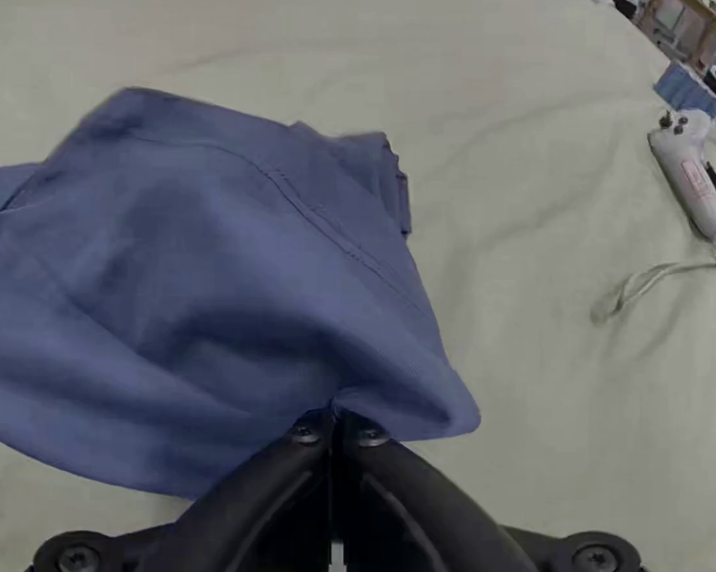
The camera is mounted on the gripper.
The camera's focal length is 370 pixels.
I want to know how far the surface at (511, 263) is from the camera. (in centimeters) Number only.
16.5

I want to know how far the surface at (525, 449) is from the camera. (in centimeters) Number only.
12.9

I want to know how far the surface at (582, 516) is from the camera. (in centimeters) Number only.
11.8

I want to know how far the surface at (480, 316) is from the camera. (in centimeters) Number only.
15.2

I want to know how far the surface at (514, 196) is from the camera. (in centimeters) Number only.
18.5

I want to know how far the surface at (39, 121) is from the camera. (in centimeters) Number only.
16.3

